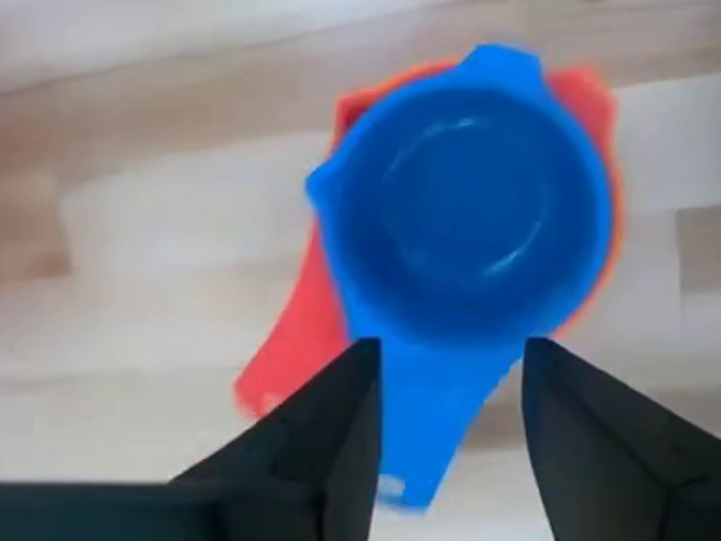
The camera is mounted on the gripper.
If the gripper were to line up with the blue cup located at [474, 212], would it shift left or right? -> right
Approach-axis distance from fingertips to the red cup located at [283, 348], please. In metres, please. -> 0.073
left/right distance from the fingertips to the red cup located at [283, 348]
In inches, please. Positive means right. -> -1.9
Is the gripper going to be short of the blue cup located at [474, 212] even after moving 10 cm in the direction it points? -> No
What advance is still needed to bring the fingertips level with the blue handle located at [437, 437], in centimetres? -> 5.6
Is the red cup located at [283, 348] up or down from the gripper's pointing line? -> down
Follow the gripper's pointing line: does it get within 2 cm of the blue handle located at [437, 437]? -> No
